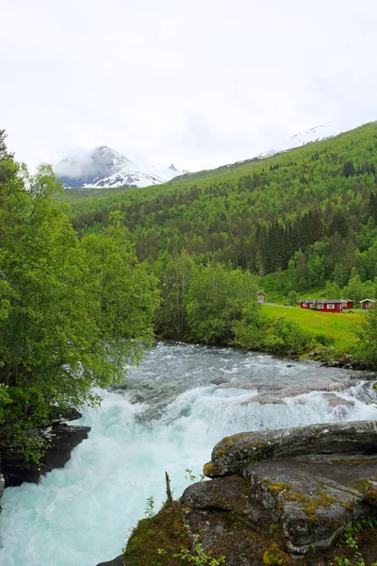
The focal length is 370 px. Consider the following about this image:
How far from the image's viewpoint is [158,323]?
226 ft

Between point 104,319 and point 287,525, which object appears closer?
point 287,525

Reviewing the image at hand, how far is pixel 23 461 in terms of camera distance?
56.1 feet

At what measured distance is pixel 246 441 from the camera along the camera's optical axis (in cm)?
1174

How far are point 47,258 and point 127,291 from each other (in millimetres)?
11453

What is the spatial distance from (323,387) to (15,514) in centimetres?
2197

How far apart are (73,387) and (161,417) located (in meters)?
7.41

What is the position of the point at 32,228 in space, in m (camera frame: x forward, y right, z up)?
(20.16, -8.50, 2.95)

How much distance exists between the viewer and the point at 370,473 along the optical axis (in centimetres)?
1036

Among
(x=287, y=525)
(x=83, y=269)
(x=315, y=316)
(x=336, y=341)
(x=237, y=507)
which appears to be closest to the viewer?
(x=287, y=525)

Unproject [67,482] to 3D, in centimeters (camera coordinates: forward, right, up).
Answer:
(1700, -556, -916)

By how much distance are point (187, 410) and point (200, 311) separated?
122ft

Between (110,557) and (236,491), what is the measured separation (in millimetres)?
5603

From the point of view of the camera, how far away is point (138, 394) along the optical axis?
29.1 metres

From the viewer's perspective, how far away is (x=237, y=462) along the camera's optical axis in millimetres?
11383

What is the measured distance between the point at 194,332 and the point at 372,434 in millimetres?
52021

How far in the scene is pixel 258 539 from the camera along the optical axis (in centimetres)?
862

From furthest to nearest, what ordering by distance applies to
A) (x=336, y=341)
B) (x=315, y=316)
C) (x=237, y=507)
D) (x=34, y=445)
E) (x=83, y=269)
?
1. (x=315, y=316)
2. (x=336, y=341)
3. (x=83, y=269)
4. (x=34, y=445)
5. (x=237, y=507)

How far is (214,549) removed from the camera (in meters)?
8.48

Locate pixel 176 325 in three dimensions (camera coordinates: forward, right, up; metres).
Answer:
(66.31, -2.11, -7.69)

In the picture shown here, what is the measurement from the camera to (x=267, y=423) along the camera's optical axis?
72.5 ft

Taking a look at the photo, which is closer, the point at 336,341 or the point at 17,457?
the point at 17,457

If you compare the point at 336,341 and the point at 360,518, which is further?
the point at 336,341
